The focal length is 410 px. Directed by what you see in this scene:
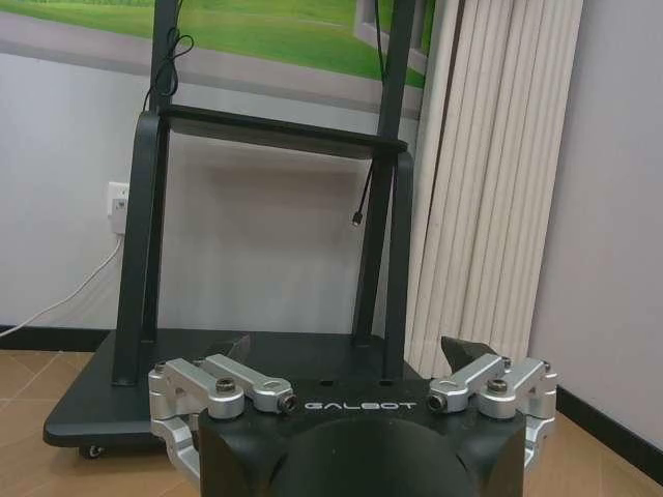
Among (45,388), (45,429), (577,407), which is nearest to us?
(45,429)

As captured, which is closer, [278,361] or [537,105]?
[278,361]

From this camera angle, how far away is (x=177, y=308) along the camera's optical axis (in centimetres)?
105.0

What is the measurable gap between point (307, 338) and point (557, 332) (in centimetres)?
65.5

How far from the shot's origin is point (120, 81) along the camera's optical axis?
944 millimetres

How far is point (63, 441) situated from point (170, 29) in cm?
77.2

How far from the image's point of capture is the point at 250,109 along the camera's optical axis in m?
1.009

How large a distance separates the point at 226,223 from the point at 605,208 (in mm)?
916

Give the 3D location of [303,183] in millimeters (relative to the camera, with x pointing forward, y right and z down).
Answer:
(1065, -61, -179)

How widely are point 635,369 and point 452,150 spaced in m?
0.619

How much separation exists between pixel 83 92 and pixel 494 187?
1.013 m

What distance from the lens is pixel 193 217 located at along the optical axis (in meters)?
1.025

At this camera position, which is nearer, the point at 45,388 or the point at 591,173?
the point at 45,388

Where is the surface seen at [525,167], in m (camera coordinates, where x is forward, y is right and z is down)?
(1.023, 0.507, -0.215)

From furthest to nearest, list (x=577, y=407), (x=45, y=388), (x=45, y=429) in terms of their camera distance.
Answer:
(x=577, y=407) > (x=45, y=388) > (x=45, y=429)

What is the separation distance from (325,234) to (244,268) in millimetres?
234

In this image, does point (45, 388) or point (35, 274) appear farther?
point (35, 274)

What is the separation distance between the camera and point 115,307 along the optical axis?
1022 millimetres

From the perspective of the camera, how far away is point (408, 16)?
3.035 feet

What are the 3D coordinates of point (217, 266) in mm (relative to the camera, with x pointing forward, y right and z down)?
(1056, -284, 39)

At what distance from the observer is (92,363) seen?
2.569ft

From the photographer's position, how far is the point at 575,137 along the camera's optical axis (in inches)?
40.49

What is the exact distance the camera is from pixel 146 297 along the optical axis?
35.49 inches
